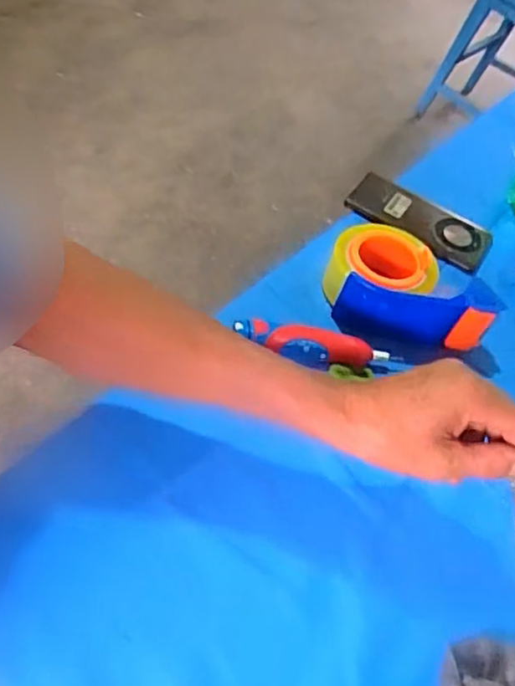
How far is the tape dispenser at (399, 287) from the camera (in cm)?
58.5
